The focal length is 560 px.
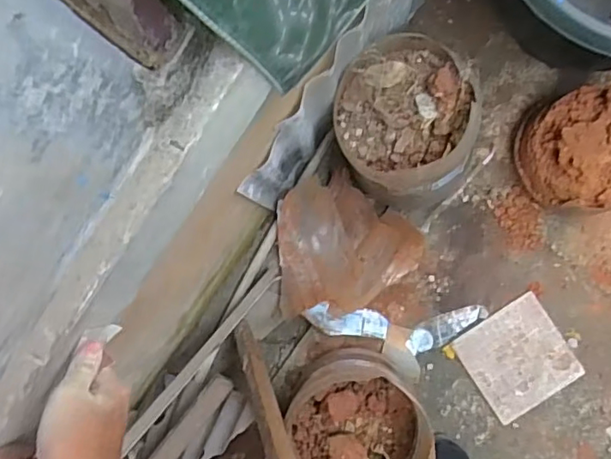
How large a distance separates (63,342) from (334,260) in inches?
29.08

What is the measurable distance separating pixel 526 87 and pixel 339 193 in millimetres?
473

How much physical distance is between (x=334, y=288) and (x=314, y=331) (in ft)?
0.36

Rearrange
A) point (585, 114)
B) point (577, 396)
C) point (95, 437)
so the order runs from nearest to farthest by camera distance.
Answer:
point (95, 437) < point (585, 114) < point (577, 396)

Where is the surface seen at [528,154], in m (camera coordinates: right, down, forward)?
(0.438, -0.148, 1.071)

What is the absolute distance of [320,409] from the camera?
1.00 metres

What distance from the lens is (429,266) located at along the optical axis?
3.819ft

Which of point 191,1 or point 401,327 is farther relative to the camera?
point 401,327

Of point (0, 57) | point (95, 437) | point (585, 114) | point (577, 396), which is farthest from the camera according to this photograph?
point (577, 396)

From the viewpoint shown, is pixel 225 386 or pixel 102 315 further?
pixel 225 386

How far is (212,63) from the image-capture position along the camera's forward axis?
1.507ft

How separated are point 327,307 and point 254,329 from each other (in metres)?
0.18

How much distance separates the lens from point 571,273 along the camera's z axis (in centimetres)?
114.9

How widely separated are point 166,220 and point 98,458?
200mm

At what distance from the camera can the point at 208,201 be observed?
0.76 m

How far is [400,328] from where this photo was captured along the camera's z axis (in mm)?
1162

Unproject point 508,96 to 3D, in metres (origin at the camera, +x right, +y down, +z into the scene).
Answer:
(0.442, -0.289, 1.189)

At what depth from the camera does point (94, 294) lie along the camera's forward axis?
46.5cm

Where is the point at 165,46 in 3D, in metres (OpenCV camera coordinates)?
(-0.096, -0.127, 0.396)

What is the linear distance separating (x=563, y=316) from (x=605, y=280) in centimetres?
11.7

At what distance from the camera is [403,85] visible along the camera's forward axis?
3.151 feet

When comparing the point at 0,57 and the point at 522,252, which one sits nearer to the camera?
the point at 0,57

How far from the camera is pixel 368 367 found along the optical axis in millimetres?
974
